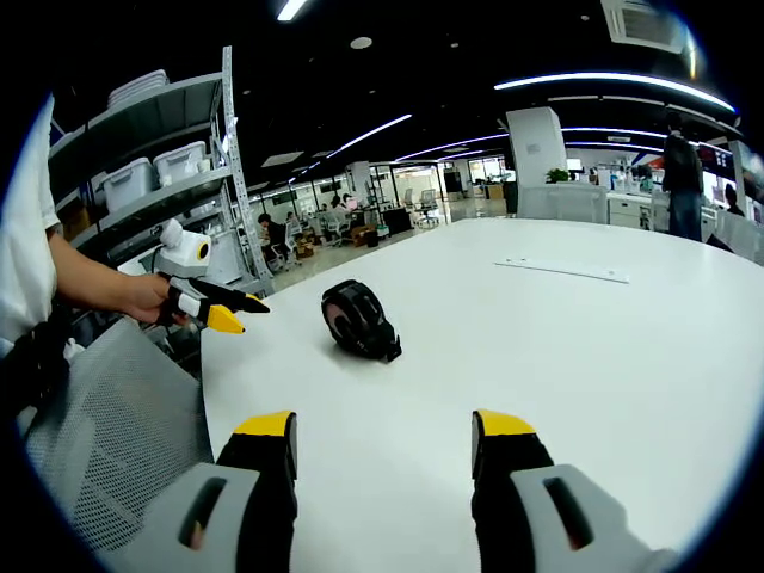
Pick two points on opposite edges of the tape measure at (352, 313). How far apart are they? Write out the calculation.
Actual size ≈ 10.0 cm
Edges: (337, 284), (377, 360)
Apparent size = √((377 - 337)² + (360 - 284)²) = 86 px
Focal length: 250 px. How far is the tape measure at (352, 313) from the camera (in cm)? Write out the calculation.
Depth = focal length · actual size / apparent size = 250 · 10.0 / 86 = 29.1 cm
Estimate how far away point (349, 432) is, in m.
0.196
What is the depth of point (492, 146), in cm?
455.4
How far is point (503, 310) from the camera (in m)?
0.326
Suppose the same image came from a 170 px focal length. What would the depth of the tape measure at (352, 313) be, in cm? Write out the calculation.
Depth = focal length · actual size / apparent size = 170 · 10.0 / 86 = 19.8 cm
